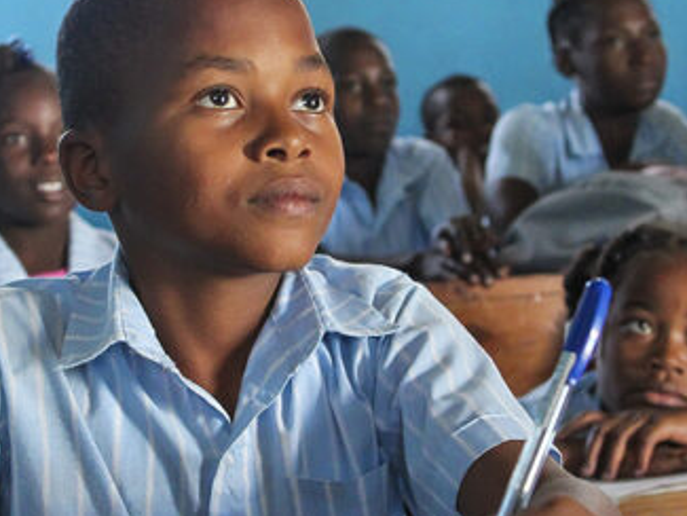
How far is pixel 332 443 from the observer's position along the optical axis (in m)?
1.05

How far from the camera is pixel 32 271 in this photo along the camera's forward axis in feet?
9.44

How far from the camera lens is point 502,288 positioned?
2.35 metres

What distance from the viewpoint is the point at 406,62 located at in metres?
5.28

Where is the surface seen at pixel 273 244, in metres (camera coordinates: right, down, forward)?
(-0.05, -0.01, 1.02)

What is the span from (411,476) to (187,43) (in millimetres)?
332

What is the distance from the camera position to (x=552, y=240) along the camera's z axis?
2599mm

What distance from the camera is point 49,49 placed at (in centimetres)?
495

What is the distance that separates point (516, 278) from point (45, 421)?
4.84 feet

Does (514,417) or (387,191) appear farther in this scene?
(387,191)

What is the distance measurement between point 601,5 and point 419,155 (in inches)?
22.9

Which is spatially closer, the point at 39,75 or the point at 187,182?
the point at 187,182

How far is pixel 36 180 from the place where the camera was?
2.87 metres

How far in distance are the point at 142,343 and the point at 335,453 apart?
0.16m

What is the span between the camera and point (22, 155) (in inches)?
113

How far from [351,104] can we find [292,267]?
261 centimetres

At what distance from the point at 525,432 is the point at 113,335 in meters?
0.29

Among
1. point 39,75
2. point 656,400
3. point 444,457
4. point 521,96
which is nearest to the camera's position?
point 444,457

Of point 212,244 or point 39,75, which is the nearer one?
point 212,244

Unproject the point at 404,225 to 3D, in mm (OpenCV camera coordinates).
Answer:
(152, -81, 3743)

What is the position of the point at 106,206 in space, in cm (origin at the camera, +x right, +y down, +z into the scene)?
(-18, -4, 113)

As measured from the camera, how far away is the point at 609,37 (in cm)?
356

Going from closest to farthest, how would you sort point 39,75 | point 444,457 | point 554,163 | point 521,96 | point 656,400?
1. point 444,457
2. point 656,400
3. point 39,75
4. point 554,163
5. point 521,96
